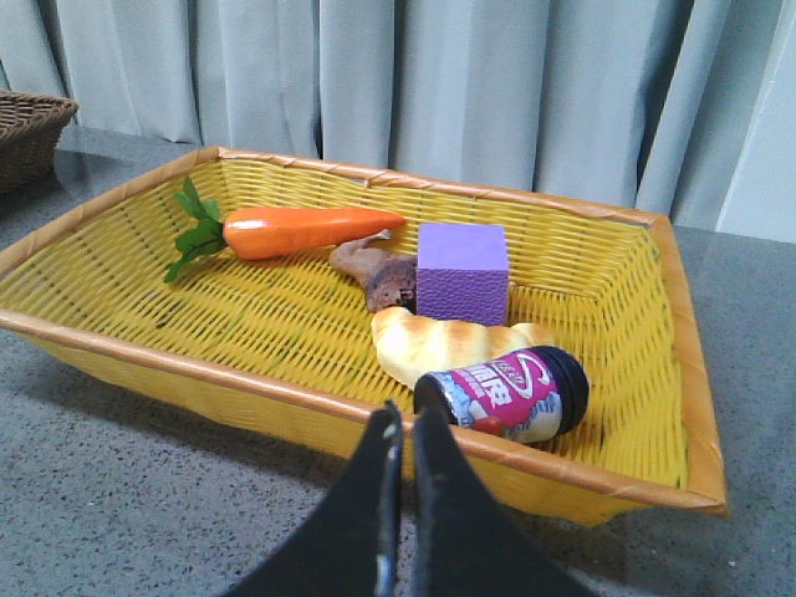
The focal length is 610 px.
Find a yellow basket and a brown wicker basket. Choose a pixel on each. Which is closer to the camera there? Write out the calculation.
Yellow basket: pixel (261, 345), depth ≈ 40.1 cm
Brown wicker basket: pixel (42, 117), depth ≈ 58.2 cm
Comparison: 40.1 < 58.2
Answer: yellow basket
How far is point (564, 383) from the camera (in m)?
0.31
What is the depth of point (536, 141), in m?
0.65
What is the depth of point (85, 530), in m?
0.28
